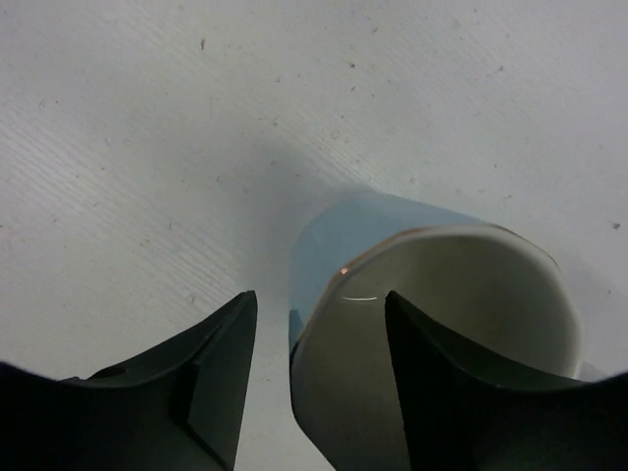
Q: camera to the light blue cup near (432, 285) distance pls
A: 19.5 cm
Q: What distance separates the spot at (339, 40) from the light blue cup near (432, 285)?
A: 12.8 cm
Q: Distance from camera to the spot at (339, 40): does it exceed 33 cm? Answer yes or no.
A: No
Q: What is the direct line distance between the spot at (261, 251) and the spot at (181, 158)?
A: 6.1 cm
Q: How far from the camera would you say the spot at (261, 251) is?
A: 20.1 cm
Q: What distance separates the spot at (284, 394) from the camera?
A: 22.0 cm
